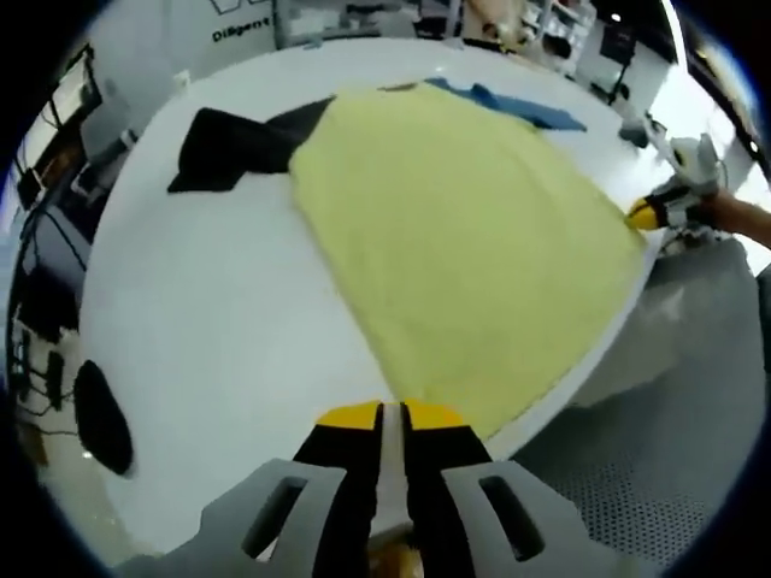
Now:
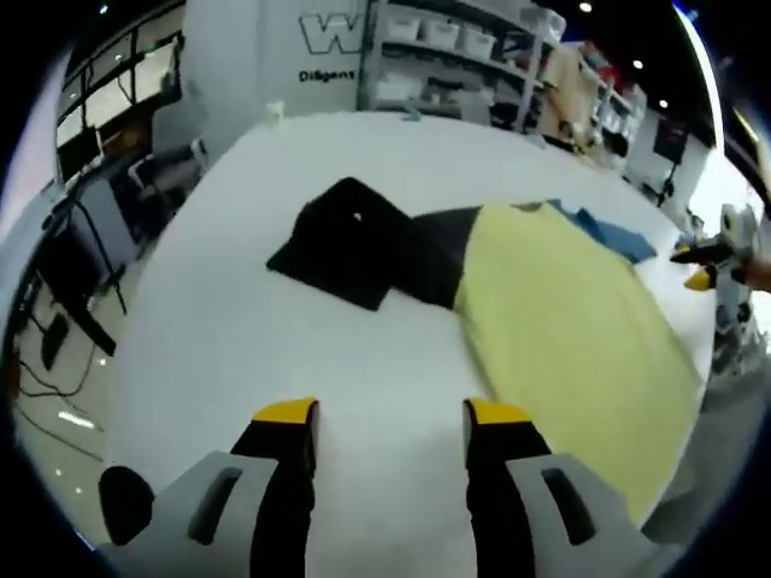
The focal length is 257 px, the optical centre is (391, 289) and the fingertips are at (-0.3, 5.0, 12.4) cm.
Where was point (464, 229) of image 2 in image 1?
[315, 117]
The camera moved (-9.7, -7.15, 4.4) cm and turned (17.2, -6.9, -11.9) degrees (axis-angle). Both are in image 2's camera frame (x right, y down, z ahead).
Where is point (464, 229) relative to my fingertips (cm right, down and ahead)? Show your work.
Same point in image 1: (315, 117)
Lens distortion: too large to triangulate
Estimated depth ≈ 25.9 cm
Right of the camera ≈ 7.7 cm
Down from the camera ≈ -6.4 cm
From the fingertips = (right, down, depth) - fingertips = (7.7, -6.4, 25.9) - (-0.3, 5.0, 12.4) = (8.0, -11.4, 13.5) cm
Between the fingers? no
